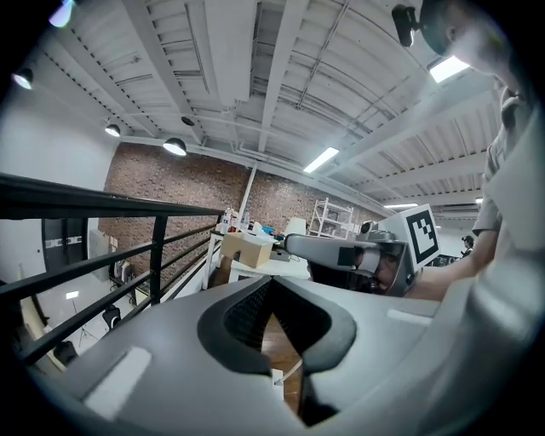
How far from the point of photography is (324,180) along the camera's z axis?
3839 millimetres

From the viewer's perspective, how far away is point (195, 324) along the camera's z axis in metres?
0.056

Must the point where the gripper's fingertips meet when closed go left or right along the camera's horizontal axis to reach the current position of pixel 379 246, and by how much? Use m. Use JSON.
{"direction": "right", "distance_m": 0.108}

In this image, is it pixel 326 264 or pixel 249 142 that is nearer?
pixel 326 264

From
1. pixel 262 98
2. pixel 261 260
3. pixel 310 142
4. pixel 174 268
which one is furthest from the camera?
pixel 174 268

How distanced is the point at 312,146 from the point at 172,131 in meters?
4.491

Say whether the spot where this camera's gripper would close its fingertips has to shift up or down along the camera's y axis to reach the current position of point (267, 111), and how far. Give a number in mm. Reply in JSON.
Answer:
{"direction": "up", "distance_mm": 1732}

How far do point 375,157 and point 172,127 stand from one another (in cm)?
574.5

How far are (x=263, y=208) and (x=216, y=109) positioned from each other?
276.3cm

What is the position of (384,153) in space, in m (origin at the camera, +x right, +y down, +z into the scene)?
(2.443, -1.323, 2.113)

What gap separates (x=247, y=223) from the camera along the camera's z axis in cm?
155.2

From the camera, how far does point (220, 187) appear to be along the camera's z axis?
11.601 ft

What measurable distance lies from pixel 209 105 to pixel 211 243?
9.243ft

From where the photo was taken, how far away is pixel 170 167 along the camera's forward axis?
127.87 inches

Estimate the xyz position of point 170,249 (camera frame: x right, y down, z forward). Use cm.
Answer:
(-304.7, 107.1, 321.9)

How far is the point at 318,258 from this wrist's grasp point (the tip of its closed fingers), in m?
0.041

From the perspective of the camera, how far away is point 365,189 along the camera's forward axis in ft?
12.089

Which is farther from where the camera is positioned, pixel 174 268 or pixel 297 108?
pixel 174 268

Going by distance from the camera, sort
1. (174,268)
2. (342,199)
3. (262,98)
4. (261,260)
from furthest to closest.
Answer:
(342,199) > (174,268) > (262,98) > (261,260)

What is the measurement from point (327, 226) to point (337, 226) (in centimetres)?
44.1

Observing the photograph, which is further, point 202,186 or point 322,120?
point 202,186

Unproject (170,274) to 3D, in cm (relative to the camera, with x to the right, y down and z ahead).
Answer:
(-313.0, 186.6, 316.1)

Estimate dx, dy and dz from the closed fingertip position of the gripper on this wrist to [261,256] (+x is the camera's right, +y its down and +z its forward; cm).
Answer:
(-6.6, 18.8, 60.1)

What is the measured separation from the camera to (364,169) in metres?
2.984

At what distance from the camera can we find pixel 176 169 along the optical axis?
3.289 meters

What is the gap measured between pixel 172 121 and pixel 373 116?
15.761 feet

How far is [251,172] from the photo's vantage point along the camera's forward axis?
3.556 m
